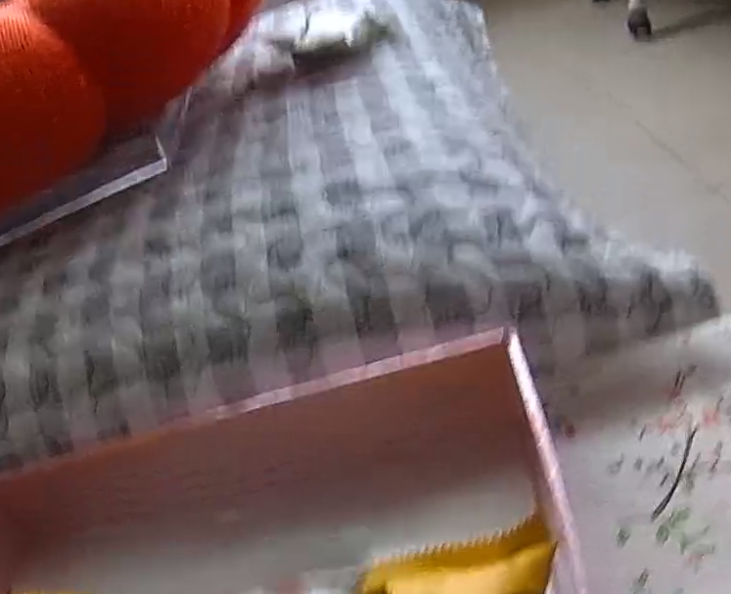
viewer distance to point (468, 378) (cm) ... 25.9
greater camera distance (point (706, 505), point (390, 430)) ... point (390, 430)
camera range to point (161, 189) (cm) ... 39.6
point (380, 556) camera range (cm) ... 24.9
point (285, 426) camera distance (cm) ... 27.1
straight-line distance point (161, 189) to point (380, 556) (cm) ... 24.3
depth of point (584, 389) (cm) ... 28.2
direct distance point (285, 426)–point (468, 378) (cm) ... 7.1
